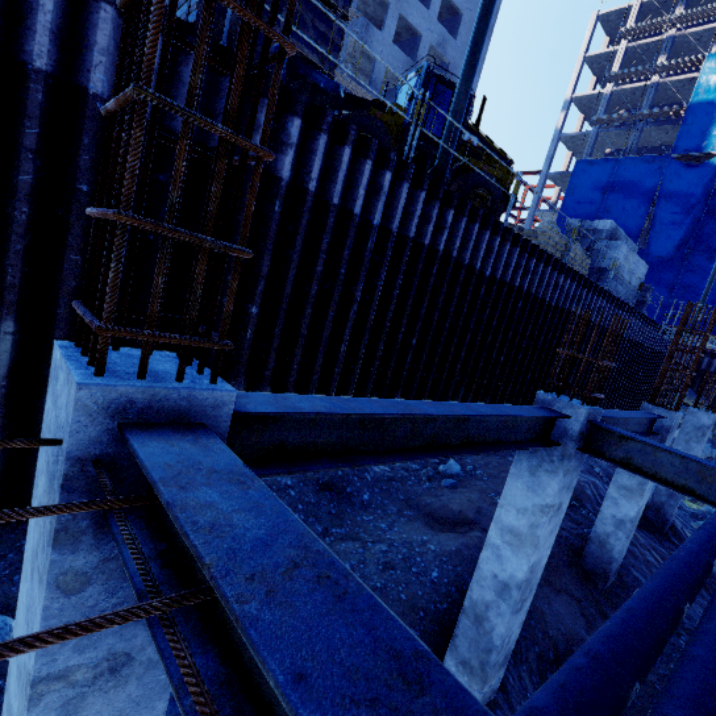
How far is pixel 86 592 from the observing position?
166 cm

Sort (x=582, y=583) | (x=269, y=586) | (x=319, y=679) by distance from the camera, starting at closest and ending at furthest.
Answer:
(x=319, y=679)
(x=269, y=586)
(x=582, y=583)

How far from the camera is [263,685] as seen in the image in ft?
3.27

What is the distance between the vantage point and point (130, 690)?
192 cm

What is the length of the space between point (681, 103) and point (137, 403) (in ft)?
188

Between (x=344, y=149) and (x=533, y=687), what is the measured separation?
9240 mm

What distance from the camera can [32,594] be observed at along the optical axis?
1.76 m

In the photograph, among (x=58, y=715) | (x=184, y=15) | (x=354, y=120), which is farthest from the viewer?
(x=354, y=120)

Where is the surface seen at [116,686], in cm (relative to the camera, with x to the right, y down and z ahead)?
(-111, 151, 187)

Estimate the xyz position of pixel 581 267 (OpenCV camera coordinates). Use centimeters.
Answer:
(854, -343, 1636)

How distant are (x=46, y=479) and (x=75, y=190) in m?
4.40

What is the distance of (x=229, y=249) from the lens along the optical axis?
1.71 meters

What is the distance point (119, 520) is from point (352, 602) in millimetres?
775

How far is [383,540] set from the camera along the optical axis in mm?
7359

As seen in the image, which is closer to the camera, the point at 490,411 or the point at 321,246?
the point at 490,411

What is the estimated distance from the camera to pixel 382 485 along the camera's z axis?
9.02 meters

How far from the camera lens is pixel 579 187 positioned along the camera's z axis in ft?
139

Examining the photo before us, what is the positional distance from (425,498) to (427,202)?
6299 mm

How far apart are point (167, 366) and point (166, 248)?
1.97 ft

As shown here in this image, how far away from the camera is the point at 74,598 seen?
5.37 ft

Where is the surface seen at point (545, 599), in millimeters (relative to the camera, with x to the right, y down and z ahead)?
(3568, 4604, 7891)

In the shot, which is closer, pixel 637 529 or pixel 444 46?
pixel 637 529

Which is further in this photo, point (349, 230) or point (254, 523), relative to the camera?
point (349, 230)
